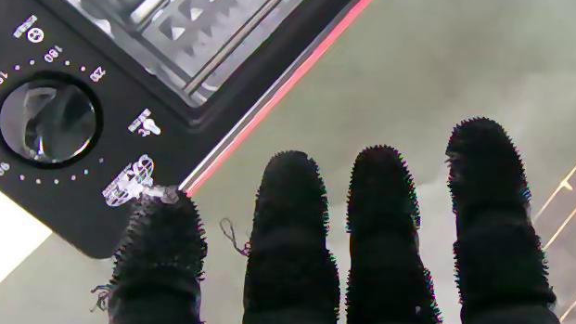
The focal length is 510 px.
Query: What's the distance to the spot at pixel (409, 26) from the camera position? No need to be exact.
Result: 67cm.
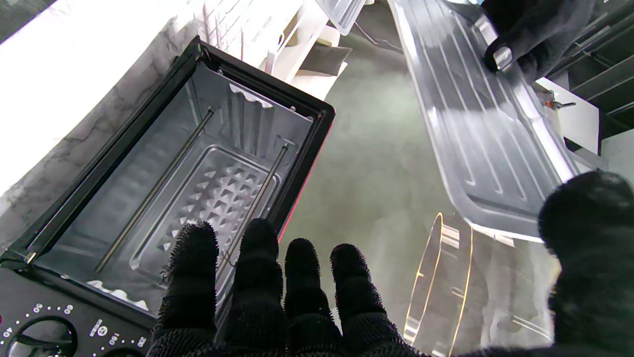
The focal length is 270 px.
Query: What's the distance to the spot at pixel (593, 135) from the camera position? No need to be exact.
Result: 195cm.
